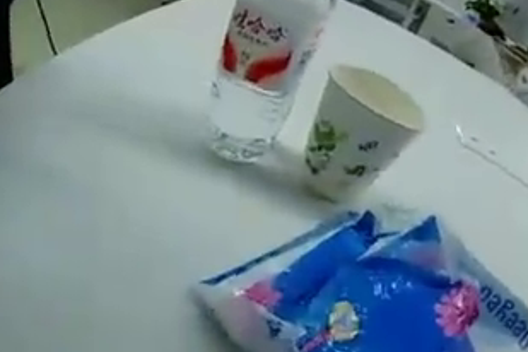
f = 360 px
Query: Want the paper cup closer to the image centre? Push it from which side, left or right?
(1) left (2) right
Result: (2) right
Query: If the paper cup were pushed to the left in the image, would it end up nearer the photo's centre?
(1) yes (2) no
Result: (1) yes
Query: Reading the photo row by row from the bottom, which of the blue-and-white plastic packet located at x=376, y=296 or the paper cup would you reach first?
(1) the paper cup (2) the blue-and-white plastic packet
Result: (2) the blue-and-white plastic packet
